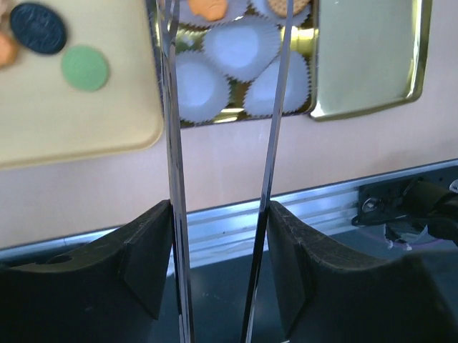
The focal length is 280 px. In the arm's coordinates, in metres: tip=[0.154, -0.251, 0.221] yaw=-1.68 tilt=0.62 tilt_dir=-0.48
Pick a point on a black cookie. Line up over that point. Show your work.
Black cookie: pixel (38, 27)
Going straight down, the gripper lands at: (182, 136)
Error right in the picture ≈ -0.130 m
Error up in the picture ≈ 0.114 m
Picture right, in the arm's axes = (cos(yaw), sin(yaw)) = (cos(-1.68), sin(-1.68)) = (-0.109, -0.994)
Picture up, in the arm's axes = (-sin(yaw), cos(yaw)) = (0.994, -0.109)
Move = error right × picture right + error up × picture up = -0.130 × (-0.109, -0.994) + 0.114 × (0.994, -0.109) = (0.127, 0.117) m
Goal = tip + move = (0.154, -0.251) + (0.127, 0.117) = (0.281, -0.134) m
Distance to move = √(0.127² + 0.117²) = 0.173 m
Already lined up (within 0.02 m)? 0.173 ≥ 0.02, so no
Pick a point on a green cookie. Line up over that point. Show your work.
Green cookie: pixel (84, 68)
Going straight down, the gripper lands at: (182, 136)
Error right in the picture ≈ -0.097 m
Error up in the picture ≈ 0.079 m
Picture right, in the arm's axes = (cos(yaw), sin(yaw)) = (cos(-1.68), sin(-1.68)) = (-0.109, -0.994)
Picture up, in the arm's axes = (-sin(yaw), cos(yaw)) = (0.994, -0.109)
Move = error right × picture right + error up × picture up = -0.097 × (-0.109, -0.994) + 0.079 × (0.994, -0.109) = (0.089, 0.088) m
Goal = tip + move = (0.154, -0.251) + (0.089, 0.088) = (0.243, -0.163) m
Distance to move = √(0.089² + 0.088²) = 0.125 m
Already lined up (within 0.02 m)? 0.125 ≥ 0.02, so no
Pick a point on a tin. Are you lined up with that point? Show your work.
Tin: pixel (304, 43)
Going straight down, the gripper lands at: (182, 136)
Error right in the picture ≈ 0.134 m
Error up in the picture ≈ 0.103 m
Picture right, in the arm's axes = (cos(yaw), sin(yaw)) = (cos(-1.68), sin(-1.68)) = (-0.109, -0.994)
Picture up, in the arm's axes = (-sin(yaw), cos(yaw)) = (0.994, -0.109)
Move = error right × picture right + error up × picture up = 0.134 × (-0.109, -0.994) + 0.103 × (0.994, -0.109) = (0.088, -0.144) m
Goal = tip + move = (0.154, -0.251) + (0.088, -0.144) = (0.242, -0.395) m
Distance to move = √(0.088² + (-0.144)²) = 0.169 m
Lined up (within 0.02 m)? 0.169 ≥ 0.02, so no
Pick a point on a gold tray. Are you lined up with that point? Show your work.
Gold tray: pixel (368, 64)
Going straight down, the gripper lands at: (182, 136)
Error right in the picture ≈ 0.248 m
Error up in the picture ≈ 0.085 m
Picture right, in the arm's axes = (cos(yaw), sin(yaw)) = (cos(-1.68), sin(-1.68)) = (-0.109, -0.994)
Picture up, in the arm's axes = (-sin(yaw), cos(yaw)) = (0.994, -0.109)
Move = error right × picture right + error up × picture up = 0.248 × (-0.109, -0.994) + 0.085 × (0.994, -0.109) = (0.057, -0.256) m
Goal = tip + move = (0.154, -0.251) + (0.057, -0.256) = (0.211, -0.507) m
Distance to move = √(0.057² + (-0.256)²) = 0.262 m
Lined up (within 0.02 m)? 0.262 ≥ 0.02, so no
